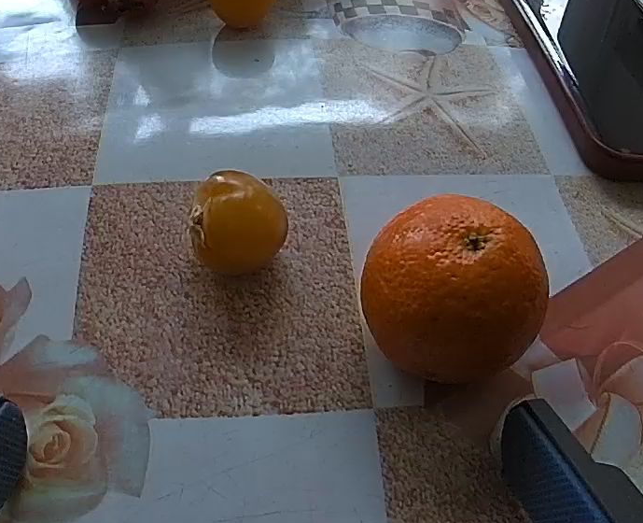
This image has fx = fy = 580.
Q1. Which one is less deep in the scene, the spot at x=127, y=7 or the spot at x=99, y=493?
A1. spot at x=99, y=493

Q2. Which one is less deep in the scene, the spot at x=399, y=430 or the spot at x=502, y=44?
A2. spot at x=399, y=430

Q3. Which one is less deep in the scene, the spot at x=519, y=80 or the spot at x=436, y=502?
A3. spot at x=436, y=502

Q4. camera to the spot at x=210, y=48 distance pls
Use centimetres. Round it. Digits only.
A4. 18

Q5. Determine the distance from the spot at x=127, y=7 to the spot at x=399, y=430. Use centimetres. Round it. Digits only.
A5. 17

